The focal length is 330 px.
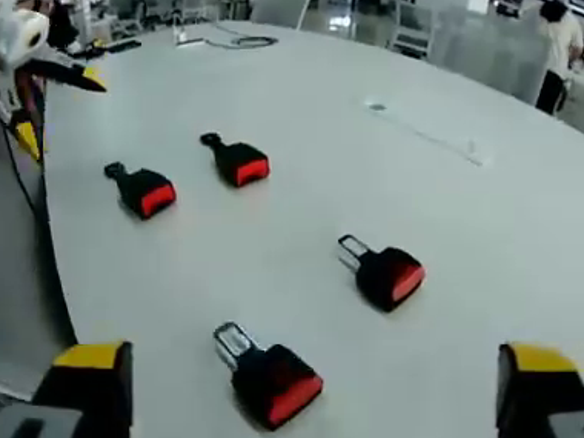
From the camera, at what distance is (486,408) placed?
0.627ft

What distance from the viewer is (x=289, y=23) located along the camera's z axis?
59.59 inches

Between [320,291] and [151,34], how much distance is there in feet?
5.945

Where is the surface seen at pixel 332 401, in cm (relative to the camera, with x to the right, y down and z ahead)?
(2.8, 13.2, 20.7)

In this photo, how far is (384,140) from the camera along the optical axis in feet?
1.678

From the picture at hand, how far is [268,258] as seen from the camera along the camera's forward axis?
1.022 ft

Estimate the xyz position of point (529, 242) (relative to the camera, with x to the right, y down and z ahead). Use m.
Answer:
(0.302, 0.033, 0.335)

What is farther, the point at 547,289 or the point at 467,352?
the point at 547,289

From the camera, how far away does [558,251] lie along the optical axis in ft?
1.055

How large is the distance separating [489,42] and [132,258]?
120.9 centimetres

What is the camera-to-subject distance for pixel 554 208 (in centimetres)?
39.3

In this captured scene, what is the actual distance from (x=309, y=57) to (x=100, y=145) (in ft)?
2.375

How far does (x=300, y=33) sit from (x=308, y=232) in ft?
4.450

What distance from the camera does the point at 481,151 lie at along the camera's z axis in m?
0.513

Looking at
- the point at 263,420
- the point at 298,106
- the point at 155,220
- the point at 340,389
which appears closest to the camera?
the point at 263,420

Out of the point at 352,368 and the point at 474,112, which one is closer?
the point at 352,368

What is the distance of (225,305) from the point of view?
0.269m

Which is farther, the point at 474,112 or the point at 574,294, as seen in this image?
the point at 474,112

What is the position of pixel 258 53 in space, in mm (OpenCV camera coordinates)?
(-113, -553, 984)

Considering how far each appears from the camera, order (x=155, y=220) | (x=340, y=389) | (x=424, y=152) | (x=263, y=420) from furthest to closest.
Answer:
(x=424, y=152)
(x=155, y=220)
(x=340, y=389)
(x=263, y=420)

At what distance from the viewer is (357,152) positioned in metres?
0.474

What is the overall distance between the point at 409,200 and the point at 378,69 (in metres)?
0.669

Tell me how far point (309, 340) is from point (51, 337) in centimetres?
22.2
